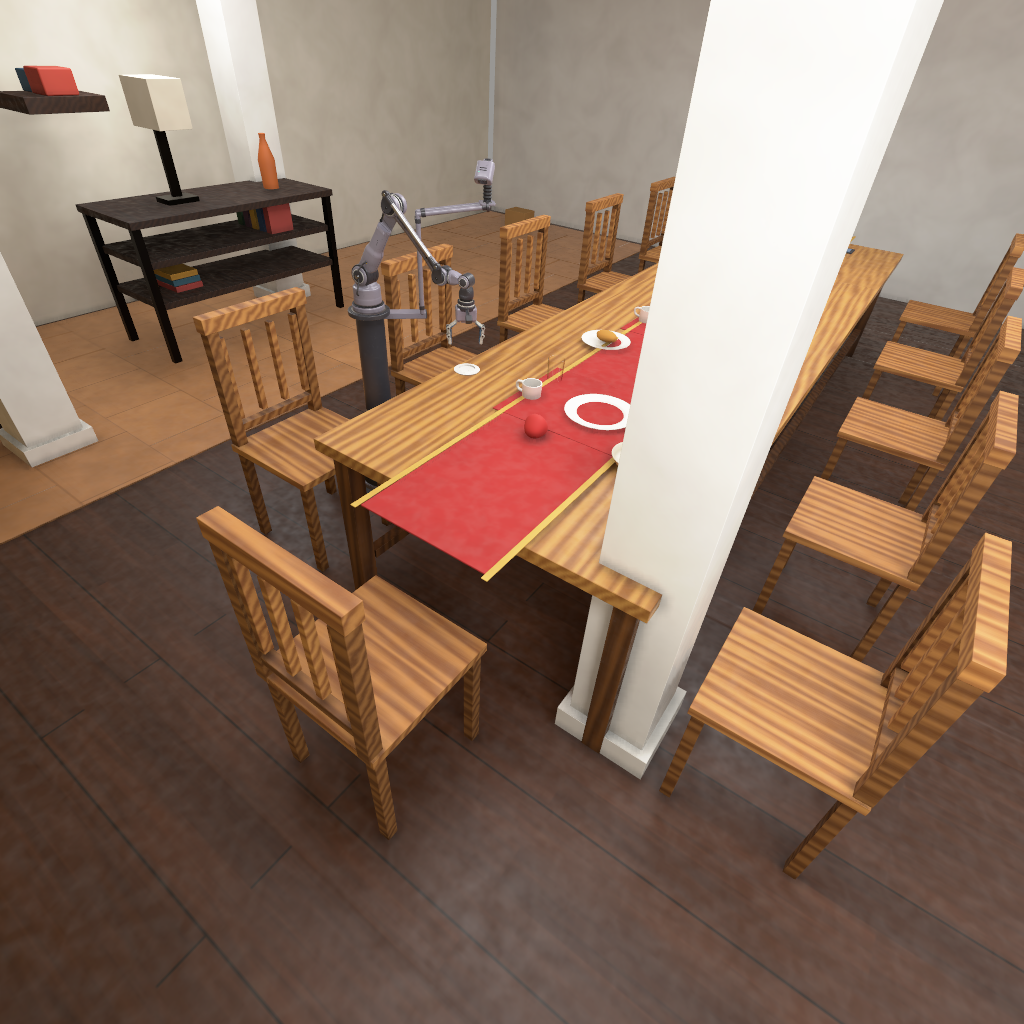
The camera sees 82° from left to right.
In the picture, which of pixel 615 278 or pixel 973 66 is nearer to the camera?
pixel 615 278

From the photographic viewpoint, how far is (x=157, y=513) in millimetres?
2713

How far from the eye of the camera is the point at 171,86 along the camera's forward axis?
129.11 inches

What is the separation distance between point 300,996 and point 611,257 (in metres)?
4.40

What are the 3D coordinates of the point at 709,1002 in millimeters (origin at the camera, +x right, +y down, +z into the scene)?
(480, 1191, 1423)

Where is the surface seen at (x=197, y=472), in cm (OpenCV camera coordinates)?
(-159.6, -20.0, 297.3)

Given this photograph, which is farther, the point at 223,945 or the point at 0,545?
the point at 0,545

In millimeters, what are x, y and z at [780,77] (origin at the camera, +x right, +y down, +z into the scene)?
(377, -610, 823)

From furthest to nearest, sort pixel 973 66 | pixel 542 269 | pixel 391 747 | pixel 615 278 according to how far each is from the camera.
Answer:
pixel 973 66 → pixel 615 278 → pixel 542 269 → pixel 391 747

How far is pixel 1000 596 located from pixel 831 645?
1.24 m

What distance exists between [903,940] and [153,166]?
19.793 feet

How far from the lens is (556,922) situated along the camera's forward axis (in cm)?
153.6

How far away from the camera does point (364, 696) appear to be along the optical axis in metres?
1.23

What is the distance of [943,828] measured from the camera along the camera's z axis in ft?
5.83

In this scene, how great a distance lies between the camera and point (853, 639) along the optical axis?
2.34m

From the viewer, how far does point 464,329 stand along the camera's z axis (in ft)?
14.96

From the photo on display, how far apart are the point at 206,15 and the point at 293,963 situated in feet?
16.57

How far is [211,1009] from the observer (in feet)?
4.48

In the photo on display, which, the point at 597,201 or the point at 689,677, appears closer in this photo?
the point at 689,677

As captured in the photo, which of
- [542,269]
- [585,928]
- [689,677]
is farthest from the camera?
[542,269]

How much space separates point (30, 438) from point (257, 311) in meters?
1.64

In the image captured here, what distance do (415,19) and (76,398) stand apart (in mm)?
5019

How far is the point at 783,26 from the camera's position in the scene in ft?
2.61
